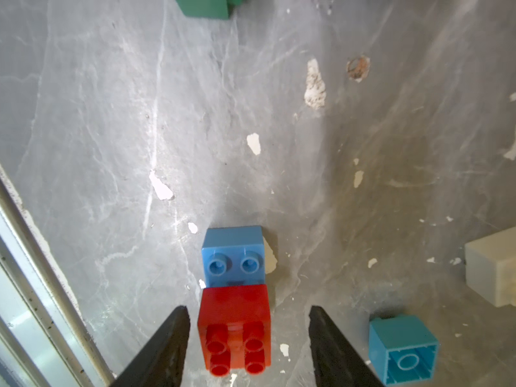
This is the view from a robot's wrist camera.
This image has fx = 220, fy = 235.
In terms of width, is the red brick at 235,321 smaller than 2cm? Reply YES or NO. -> NO
As the camera sees it, how much left or right, up or down, and forward or back does the teal brick at 404,349 need to travel to get to the light blue brick at 232,258? (Unit: centimetres) -> left: 10, then up: 6, then back: 2
Quick one: in the image, is the light blue brick at 232,258 down or up from the red brick at 235,321? -> up
Seen from the wrist camera, is moving the teal brick at 404,349 toward the red brick at 235,321 a move to the right or to the left? -> left
